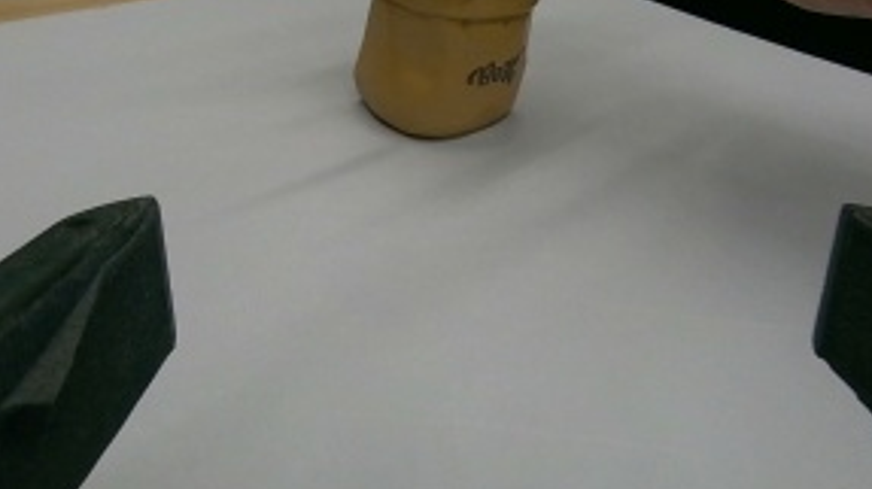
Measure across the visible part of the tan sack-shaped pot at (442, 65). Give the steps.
True size ≈ 7.3 cm
Opposite edges: (370, 23), (522, 52)
Size in the image = √((522 - 370)² + (52 - 23)²) = 155 px
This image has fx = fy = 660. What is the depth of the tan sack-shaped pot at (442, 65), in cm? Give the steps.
Depth = focal length × true size / size in the image = 660 × 7.3 / 155 = 31.1 cm
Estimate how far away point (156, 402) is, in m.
0.178
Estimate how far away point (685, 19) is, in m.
0.535
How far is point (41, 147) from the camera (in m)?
0.270
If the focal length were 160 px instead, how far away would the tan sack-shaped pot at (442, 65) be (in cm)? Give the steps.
Depth = focal length × true size / size in the image = 160 × 7.3 / 155 = 7.5 cm
